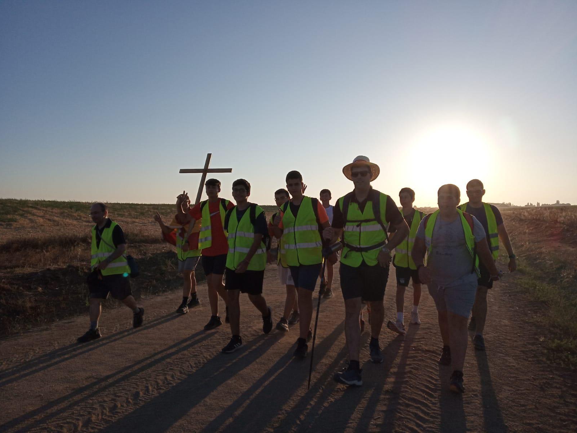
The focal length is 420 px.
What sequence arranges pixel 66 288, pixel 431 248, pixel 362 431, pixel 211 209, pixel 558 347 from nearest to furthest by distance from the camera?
pixel 362 431
pixel 431 248
pixel 558 347
pixel 211 209
pixel 66 288

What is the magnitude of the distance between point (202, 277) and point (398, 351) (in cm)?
780

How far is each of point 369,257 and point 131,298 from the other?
3.79 metres

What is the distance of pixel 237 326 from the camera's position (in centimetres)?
541

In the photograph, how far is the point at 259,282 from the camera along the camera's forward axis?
18.4 ft

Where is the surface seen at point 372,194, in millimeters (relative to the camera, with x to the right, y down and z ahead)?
(922, -238, 4598)

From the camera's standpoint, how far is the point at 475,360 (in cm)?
489

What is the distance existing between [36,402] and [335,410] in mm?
2817

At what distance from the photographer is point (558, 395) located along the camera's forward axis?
3948 millimetres

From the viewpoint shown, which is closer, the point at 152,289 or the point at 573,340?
the point at 573,340

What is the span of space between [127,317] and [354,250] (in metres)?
4.72

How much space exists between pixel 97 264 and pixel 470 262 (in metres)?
5.00

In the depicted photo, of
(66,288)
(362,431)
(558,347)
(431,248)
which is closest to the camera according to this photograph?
(362,431)

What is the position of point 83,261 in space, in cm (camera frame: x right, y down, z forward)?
(-573, 127, 1175)

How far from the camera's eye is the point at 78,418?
364 cm

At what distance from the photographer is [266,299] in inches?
344

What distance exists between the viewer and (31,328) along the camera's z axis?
694cm

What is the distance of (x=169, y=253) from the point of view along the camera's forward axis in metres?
14.1

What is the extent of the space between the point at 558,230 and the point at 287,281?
1885 centimetres

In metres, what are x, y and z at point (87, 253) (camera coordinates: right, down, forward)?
(-6.27, 1.17, 13.10)

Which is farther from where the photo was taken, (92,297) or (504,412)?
(92,297)

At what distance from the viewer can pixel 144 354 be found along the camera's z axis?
17.3 ft

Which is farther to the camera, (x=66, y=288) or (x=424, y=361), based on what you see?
(x=66, y=288)
